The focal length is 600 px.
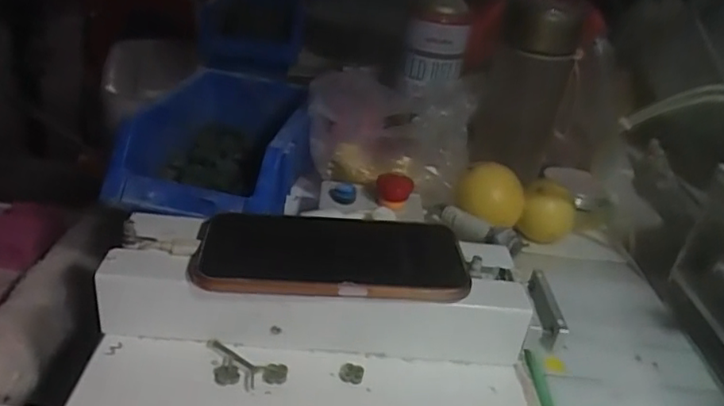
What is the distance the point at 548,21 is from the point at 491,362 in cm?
27.3

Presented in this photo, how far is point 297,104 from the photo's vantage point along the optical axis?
515mm

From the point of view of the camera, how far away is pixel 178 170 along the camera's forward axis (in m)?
0.505

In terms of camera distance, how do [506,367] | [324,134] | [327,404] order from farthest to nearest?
[324,134]
[506,367]
[327,404]

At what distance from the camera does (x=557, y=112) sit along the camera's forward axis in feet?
1.705

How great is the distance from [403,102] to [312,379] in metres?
0.295

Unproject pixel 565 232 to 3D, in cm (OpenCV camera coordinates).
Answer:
(17.9, 2.6, 52.8)

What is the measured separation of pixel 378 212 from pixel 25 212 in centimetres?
41.7

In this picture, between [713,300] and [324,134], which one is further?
[324,134]

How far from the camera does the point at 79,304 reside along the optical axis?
0.500m

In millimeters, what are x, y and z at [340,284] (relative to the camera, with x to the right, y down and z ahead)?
(-12, 46, 342)

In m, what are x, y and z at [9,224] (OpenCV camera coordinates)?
(-0.356, 0.021, 0.607)

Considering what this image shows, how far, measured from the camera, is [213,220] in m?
0.403

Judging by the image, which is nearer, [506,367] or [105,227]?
[506,367]

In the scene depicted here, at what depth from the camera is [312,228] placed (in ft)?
1.331

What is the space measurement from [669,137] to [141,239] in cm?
53.6

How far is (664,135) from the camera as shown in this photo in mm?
633

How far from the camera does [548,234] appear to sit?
521 mm

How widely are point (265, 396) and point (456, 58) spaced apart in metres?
0.341

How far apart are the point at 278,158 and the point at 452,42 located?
7.85 inches

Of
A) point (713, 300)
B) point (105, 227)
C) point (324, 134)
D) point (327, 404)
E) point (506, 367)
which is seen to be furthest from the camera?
point (105, 227)

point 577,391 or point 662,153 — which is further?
point 662,153

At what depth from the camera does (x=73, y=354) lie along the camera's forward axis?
479mm
